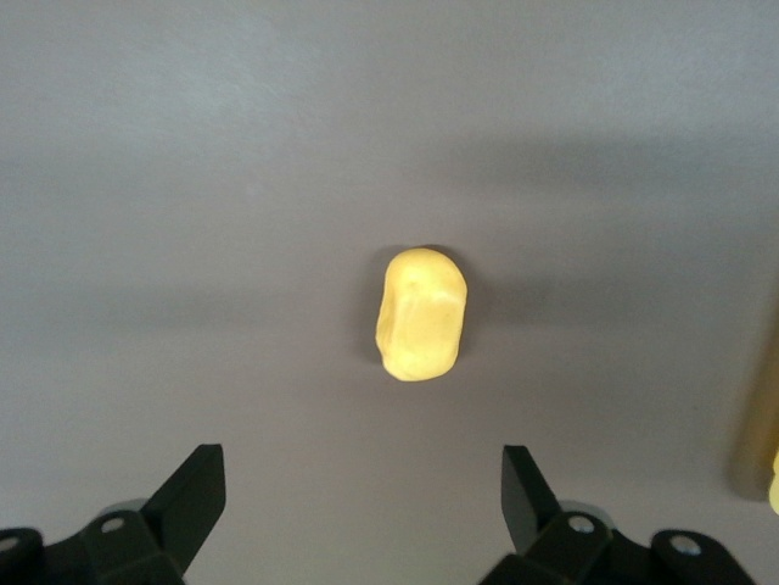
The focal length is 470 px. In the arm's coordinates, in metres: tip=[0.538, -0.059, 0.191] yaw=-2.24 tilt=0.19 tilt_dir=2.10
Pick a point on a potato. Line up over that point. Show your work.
Potato: pixel (422, 315)
Where the gripper would land: (392, 336)
Gap right in the picture ≈ 0.020 m
Gap up in the picture ≈ 0.015 m
Picture right, in the arm's axes = (cos(yaw), sin(yaw)) = (cos(-2.24), sin(-2.24)) = (-0.620, -0.784)
Picture up, in the arm's axes = (-sin(yaw), cos(yaw)) = (0.784, -0.620)
Move = gap right * picture right + gap up * picture up = 0.020 * (-0.620, -0.784) + 0.015 * (0.784, -0.620) = (-0.001, -0.025) m
Target = tip + move = (0.538, -0.059) + (-0.001, -0.025) = (0.537, -0.084) m
Length of the move = sqrt((-0.001)^2 + (-0.025)^2) = 0.025 m
Lined up to begin with (within 0.02 m)? 0.025 >= 0.02, so no
